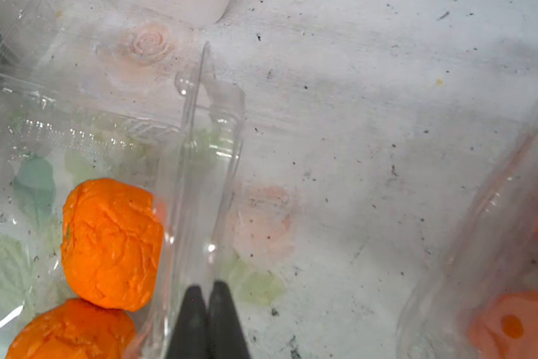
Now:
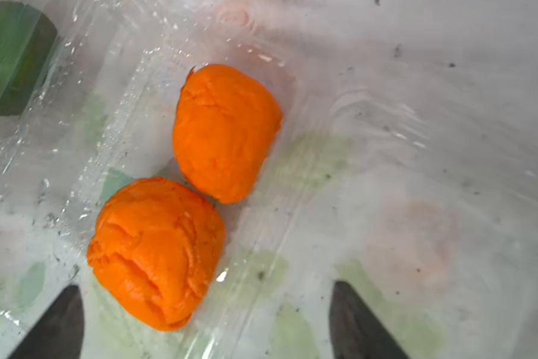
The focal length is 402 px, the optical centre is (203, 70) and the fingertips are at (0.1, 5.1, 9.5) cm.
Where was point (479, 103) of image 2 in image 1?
[321, 115]
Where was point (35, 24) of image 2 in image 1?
out of view
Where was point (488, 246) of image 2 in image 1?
[318, 219]
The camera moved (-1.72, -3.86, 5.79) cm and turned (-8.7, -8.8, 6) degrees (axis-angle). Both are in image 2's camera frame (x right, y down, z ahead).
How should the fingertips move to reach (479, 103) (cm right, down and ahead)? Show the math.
Same point in image 1: (321, 115)
Lens distortion: small
Corrected for the turn = (321, 115) rotated by (8.7, 8.8, -6) degrees = (392, 38)
Disparity in x = 392 - 479 = -87 px
Pixels from centre = 392 - 203 = 189 px
Depth = (focal length · move right - pixels from centre · move ahead) / disparity = (402 · (-1.72) - 189 · 5.79) / (-87) = (-691.44 - 1094.31) / (-87) = -1785.75 / (-87) = 20.5 cm
Right of the camera ≈ 14.1 cm
Down from the camera ≈ 1.5 cm
From the fingertips = (right, down, depth) - fingertips = (14.1, 1.5, 20.5) - (0.1, 5.1, 9.5) = (14.0, -3.6, 11.0) cm
If I closed now, would that point be between the fingertips? no
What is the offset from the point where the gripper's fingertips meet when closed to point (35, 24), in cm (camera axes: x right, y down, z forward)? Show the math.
Same point in image 1: out of view, so can't triangulate
Estimated depth ≈ 26.1 cm
Right of the camera ≈ -10.9 cm
Down from the camera ≈ -2.8 cm
From the fingertips = (right, down, depth) - fingertips = (-10.9, -2.8, 26.1) - (0.1, 5.1, 9.5) = (-11.0, -7.9, 16.6) cm
If I closed now, would that point be between the fingertips? no
